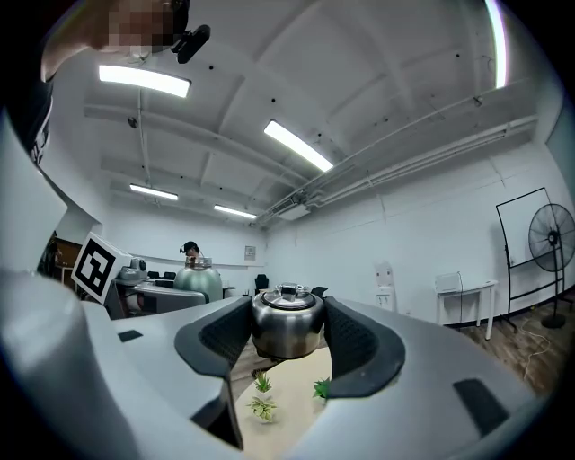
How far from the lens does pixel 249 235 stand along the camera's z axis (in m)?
5.108

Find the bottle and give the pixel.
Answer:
(198, 278)

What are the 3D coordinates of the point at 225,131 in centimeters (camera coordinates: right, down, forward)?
(-117.0, -186.1, 206.6)

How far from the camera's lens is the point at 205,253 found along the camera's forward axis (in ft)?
13.207

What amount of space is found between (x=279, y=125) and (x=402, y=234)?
8.562 ft

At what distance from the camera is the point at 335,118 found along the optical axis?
6.430 ft

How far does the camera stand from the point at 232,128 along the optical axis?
2040mm

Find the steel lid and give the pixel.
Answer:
(287, 300)

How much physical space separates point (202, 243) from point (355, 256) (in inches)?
174.71

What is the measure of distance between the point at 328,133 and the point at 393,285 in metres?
3.069

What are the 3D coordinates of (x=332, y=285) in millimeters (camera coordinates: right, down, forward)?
(1016, 1243, 2952)

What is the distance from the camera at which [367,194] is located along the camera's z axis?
271.1 centimetres

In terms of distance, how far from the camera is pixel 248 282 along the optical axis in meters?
4.732

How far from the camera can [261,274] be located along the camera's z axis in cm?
508.1

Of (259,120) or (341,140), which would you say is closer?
(259,120)

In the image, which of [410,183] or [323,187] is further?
[323,187]

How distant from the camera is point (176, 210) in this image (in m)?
3.639

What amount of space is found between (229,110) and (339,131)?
2.000 metres

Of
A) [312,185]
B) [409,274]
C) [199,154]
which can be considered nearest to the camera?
[409,274]
